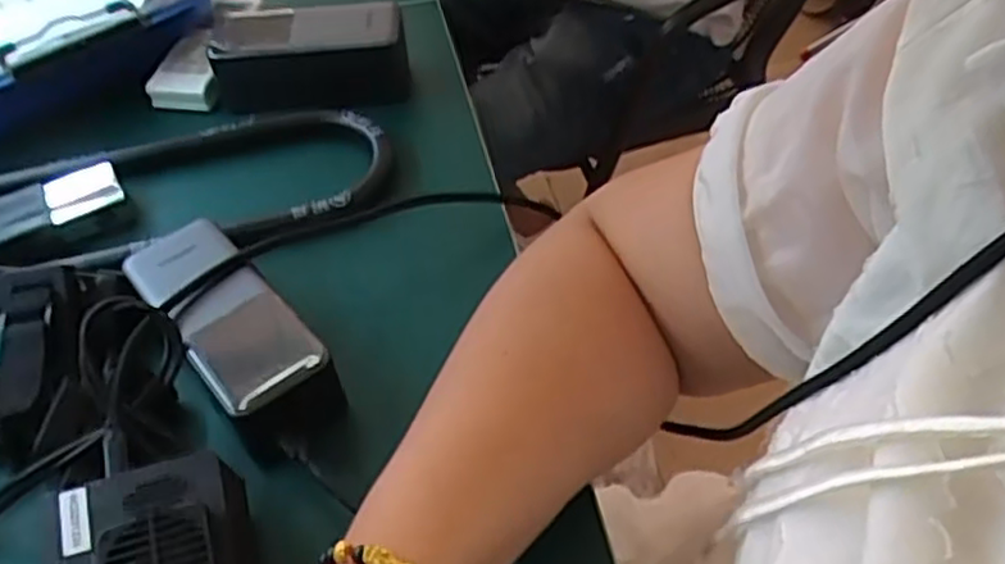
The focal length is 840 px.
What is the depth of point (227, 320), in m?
0.407
